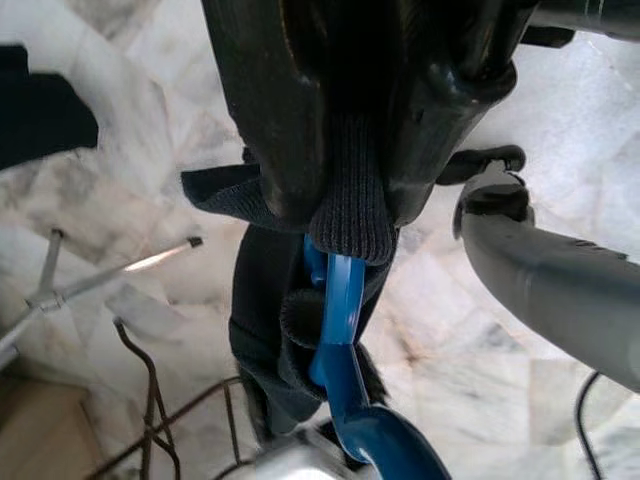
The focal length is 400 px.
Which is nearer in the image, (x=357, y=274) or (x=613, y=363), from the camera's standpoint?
(x=357, y=274)

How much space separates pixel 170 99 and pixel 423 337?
0.840m

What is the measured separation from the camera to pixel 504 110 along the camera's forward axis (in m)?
0.753

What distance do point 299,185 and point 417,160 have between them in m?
0.021

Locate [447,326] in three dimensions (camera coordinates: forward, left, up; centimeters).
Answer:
(100.7, -32.0, -19.6)

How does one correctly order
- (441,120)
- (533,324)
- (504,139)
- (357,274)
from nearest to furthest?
(441,120) → (357,274) → (533,324) → (504,139)

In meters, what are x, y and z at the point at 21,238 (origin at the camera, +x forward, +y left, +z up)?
(1.154, 0.874, 0.031)

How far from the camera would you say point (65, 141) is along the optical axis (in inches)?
31.69

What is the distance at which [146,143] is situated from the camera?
0.941 m

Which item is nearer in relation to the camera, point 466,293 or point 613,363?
point 613,363

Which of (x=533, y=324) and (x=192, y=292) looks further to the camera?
(x=192, y=292)

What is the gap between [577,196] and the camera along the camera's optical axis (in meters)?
0.796

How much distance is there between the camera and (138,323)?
1219 mm

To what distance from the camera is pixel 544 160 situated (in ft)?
2.556

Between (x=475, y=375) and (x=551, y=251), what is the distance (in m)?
0.854

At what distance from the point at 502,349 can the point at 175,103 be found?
0.984 metres

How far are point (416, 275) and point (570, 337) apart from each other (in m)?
0.688

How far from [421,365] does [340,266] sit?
1080mm

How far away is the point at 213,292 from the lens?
3.621 feet

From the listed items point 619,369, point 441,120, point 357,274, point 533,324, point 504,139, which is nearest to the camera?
point 441,120

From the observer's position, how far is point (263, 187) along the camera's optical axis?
0.256 ft

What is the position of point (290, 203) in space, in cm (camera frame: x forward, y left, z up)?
(7.7, 0.6, 0.9)

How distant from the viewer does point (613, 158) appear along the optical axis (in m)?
0.750
